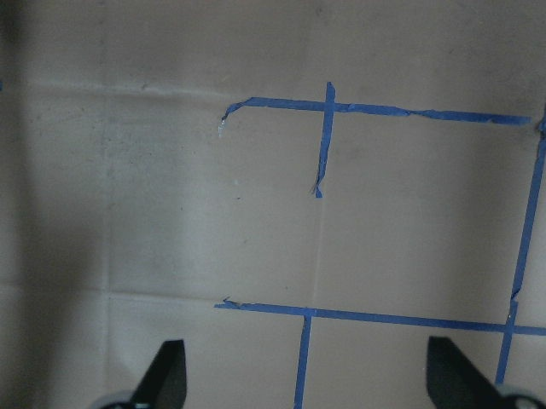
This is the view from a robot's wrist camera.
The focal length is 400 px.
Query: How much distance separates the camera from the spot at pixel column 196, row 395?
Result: 19.5 in
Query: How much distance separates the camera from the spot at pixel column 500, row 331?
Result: 18.5 in
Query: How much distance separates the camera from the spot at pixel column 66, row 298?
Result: 19.0 in
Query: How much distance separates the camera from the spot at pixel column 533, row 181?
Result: 17.5 in
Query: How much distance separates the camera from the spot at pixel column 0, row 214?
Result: 18.6 in
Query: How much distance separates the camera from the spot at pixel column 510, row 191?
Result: 17.6 in
